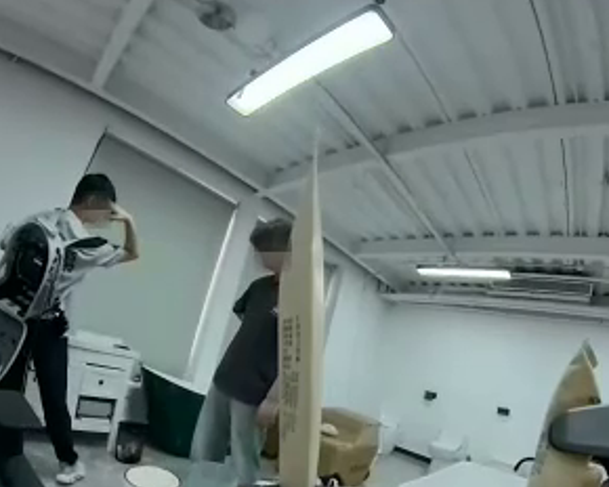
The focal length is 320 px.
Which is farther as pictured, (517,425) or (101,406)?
(517,425)

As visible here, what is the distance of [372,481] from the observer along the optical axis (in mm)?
2611

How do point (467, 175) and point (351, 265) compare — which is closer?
point (467, 175)

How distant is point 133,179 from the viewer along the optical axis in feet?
9.482

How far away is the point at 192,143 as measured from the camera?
3011 mm

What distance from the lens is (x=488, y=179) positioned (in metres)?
2.670

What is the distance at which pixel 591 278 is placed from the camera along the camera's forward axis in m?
3.038

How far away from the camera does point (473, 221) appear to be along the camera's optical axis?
130.61 inches

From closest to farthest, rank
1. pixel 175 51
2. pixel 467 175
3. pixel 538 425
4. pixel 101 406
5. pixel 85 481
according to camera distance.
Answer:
pixel 85 481 < pixel 101 406 < pixel 175 51 < pixel 467 175 < pixel 538 425

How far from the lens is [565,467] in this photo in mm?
119

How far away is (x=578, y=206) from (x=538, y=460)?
3.318 meters

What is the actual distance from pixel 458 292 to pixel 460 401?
166.3cm

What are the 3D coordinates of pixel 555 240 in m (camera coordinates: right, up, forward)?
(2.611, 0.176, 2.909)

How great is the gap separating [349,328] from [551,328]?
2.945 meters

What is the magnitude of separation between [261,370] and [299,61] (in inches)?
65.36

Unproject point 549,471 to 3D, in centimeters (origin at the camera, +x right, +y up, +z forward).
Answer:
(14.6, -12.1, 12.4)

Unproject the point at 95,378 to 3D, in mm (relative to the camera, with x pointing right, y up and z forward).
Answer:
(-1493, -878, 1842)

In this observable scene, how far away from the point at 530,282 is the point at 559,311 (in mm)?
547

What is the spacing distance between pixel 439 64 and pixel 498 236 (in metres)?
2.237

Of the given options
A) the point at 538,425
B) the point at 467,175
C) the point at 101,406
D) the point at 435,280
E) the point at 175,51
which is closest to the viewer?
the point at 101,406

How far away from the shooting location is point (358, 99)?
237.1 centimetres

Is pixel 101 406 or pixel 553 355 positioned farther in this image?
pixel 553 355

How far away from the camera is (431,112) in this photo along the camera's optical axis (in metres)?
2.260
